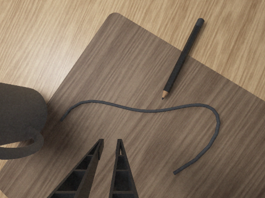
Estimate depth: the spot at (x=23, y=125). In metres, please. I'd estimate 0.193 metres.
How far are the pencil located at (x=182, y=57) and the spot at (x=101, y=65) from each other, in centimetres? Approximately 10.4 centimetres.
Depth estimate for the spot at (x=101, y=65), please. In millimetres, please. Approximately 225 millimetres.
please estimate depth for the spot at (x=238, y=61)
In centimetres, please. Somewhere near 20.0 centimetres.
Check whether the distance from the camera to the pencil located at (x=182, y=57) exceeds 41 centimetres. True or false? false
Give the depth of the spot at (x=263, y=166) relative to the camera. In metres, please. 0.188 metres, roughly.
